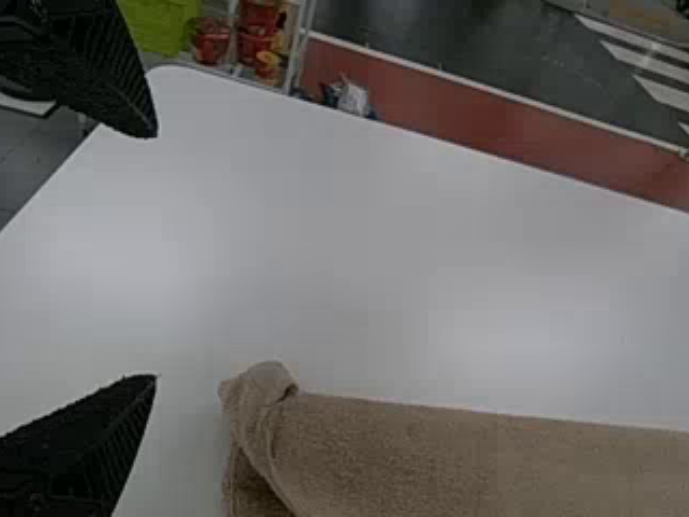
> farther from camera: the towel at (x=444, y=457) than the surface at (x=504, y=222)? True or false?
false
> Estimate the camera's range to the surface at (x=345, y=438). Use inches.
about 10.1 in
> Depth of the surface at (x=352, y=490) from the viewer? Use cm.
about 24.9 cm
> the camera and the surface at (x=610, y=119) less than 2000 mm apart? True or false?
false
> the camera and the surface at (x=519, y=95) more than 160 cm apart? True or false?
true
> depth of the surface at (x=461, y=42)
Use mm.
about 3729 mm
